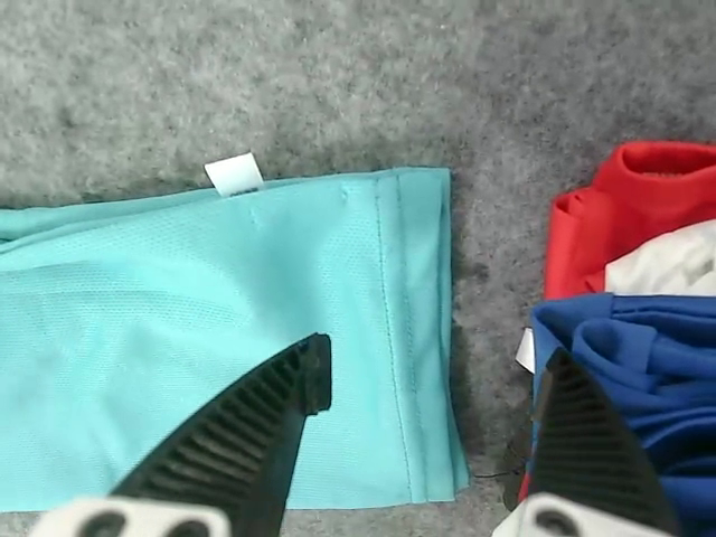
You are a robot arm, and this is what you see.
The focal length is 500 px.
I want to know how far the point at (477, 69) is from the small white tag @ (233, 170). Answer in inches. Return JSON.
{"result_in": 3.2}
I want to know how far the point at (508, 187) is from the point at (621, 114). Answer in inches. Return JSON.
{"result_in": 1.6}
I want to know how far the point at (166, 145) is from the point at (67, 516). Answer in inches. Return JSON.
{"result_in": 4.8}
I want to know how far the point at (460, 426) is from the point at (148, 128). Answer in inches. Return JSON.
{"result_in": 6.5}
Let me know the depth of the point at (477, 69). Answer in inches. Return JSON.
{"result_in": 6.0}
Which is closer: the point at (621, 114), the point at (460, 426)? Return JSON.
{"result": "point at (621, 114)"}
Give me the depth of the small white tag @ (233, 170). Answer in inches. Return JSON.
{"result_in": 6.5}
